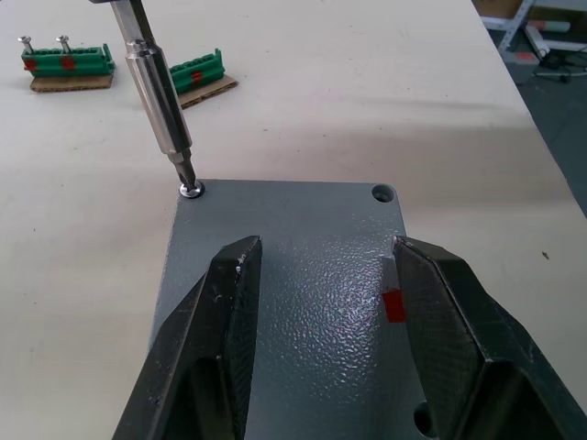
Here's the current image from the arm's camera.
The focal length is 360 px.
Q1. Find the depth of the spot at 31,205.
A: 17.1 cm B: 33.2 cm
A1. A: 17.1 cm

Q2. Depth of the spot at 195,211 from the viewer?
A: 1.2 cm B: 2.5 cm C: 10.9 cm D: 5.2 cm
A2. C: 10.9 cm

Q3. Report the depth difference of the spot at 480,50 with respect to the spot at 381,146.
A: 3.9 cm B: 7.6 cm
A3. B: 7.6 cm

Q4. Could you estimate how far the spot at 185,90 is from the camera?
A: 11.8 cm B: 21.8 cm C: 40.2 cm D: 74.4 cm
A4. B: 21.8 cm

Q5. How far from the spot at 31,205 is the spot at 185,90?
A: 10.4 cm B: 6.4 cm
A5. A: 10.4 cm

